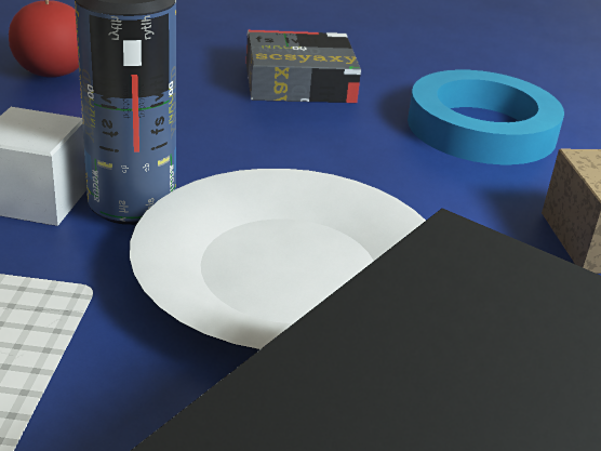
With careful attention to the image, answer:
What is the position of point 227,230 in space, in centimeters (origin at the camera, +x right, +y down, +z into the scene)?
(-4.3, 0.3, 50.3)

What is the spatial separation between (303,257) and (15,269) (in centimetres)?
15.7

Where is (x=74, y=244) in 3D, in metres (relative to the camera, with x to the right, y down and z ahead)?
(-0.128, 0.011, 0.486)

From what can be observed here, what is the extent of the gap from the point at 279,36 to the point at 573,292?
0.437 meters

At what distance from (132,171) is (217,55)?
279mm

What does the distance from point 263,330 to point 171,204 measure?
0.117m

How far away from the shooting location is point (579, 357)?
0.969ft

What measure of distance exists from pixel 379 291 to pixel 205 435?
95 millimetres

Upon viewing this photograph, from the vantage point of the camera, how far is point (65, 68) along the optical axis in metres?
0.656

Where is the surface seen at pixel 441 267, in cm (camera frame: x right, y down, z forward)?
(5.5, 1.6, 33.4)

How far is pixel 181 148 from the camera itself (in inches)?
23.29

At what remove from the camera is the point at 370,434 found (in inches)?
10.15

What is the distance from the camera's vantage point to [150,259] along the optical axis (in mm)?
455

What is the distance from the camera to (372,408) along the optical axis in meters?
0.267

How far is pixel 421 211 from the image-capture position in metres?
0.546

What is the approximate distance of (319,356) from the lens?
28.5 cm

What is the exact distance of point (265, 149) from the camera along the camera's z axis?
600 mm
